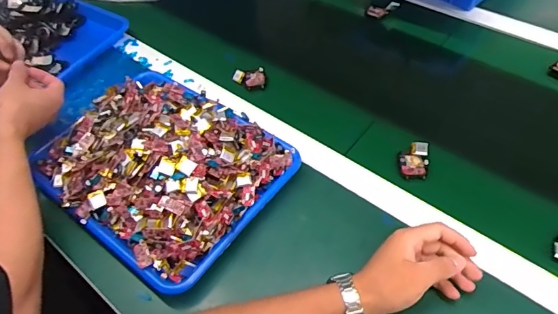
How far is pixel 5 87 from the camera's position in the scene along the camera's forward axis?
0.553 m

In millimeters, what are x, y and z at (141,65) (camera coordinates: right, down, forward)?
(-243, -162, 760)

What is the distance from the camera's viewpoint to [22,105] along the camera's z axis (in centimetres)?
53.8

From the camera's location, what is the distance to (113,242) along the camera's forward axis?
0.525 metres

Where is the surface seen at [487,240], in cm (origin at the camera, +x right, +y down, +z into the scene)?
(25.9, 10.4, 53.7)

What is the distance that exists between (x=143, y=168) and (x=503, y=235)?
45.0cm

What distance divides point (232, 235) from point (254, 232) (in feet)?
0.131

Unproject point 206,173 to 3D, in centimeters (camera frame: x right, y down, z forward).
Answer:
(-8.9, 2.0, 52.8)

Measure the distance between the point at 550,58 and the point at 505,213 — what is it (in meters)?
0.305

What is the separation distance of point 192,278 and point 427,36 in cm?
58.8

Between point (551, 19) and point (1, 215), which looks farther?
point (551, 19)

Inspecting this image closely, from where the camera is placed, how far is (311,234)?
0.567 m

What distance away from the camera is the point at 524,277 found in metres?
0.491

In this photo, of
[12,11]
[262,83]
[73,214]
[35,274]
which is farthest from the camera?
[12,11]

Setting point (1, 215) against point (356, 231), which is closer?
point (1, 215)

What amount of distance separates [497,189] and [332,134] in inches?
8.96

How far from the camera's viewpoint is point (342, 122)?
640 mm

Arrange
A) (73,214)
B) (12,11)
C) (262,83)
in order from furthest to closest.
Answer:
(12,11) → (262,83) → (73,214)

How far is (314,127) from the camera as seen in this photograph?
2.106ft

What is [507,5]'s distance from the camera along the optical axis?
85.0cm

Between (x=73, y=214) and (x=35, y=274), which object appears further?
(x=73, y=214)

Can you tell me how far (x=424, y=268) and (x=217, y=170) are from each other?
0.860ft

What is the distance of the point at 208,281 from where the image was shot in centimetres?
51.3
